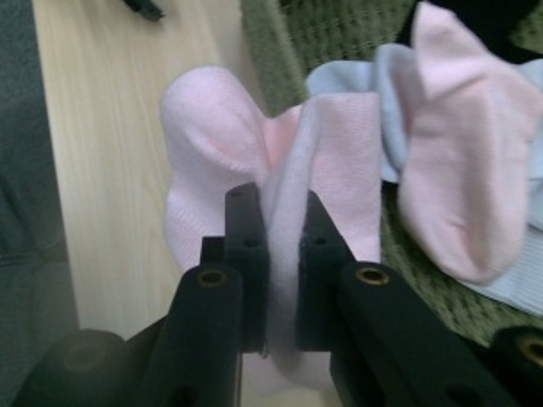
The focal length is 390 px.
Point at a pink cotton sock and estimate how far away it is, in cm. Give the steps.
Pixel: (463, 184)
Endpoints: (462, 279), (484, 48)
Size in the image = sqrt((484 - 462)^2 + (279 - 48)^2) = 232 px
Actual size: about 13.8 cm
Distance from the camera = focal length * actual size / size in the image = 390 * 13.8 / 232 = 23.2 cm
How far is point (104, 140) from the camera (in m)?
0.321
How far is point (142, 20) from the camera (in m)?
0.338
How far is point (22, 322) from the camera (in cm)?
37.8
